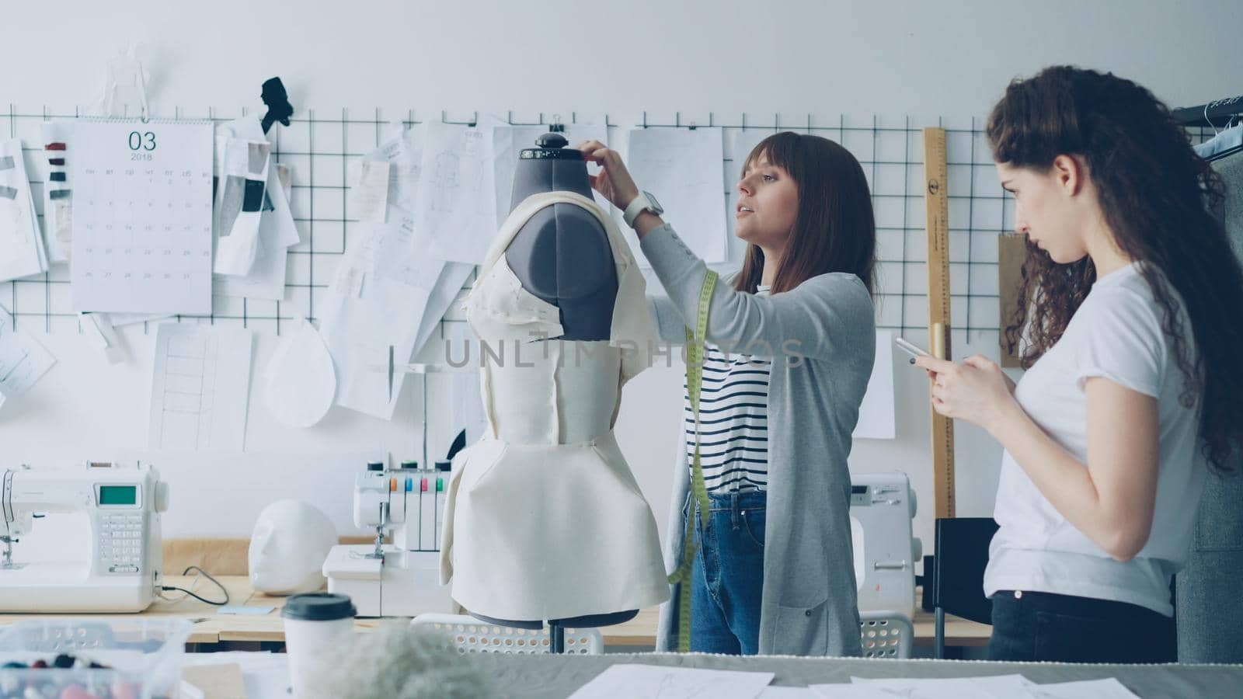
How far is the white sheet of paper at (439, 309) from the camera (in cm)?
284.2
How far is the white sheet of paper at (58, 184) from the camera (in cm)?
276.8
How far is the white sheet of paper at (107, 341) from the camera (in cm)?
278.5
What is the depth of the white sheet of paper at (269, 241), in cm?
281.6
